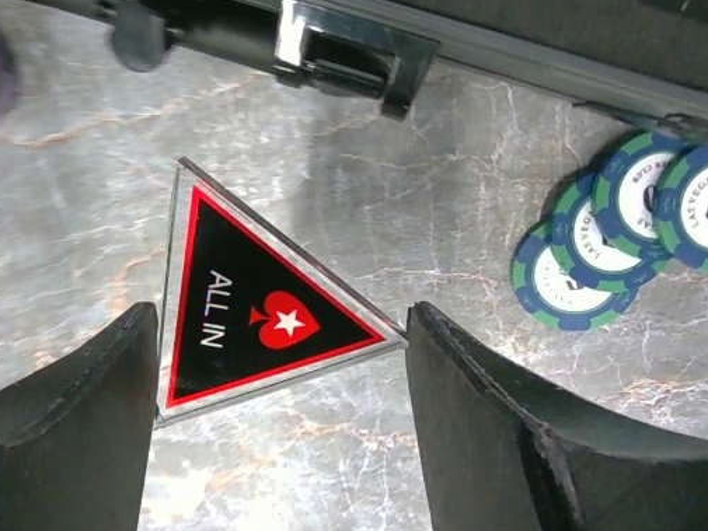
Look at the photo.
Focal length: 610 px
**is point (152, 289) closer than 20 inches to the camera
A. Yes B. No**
A

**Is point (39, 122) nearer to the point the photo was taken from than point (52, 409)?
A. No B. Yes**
A

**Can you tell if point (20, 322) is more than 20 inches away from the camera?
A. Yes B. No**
B

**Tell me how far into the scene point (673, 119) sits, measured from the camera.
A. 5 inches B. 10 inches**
A

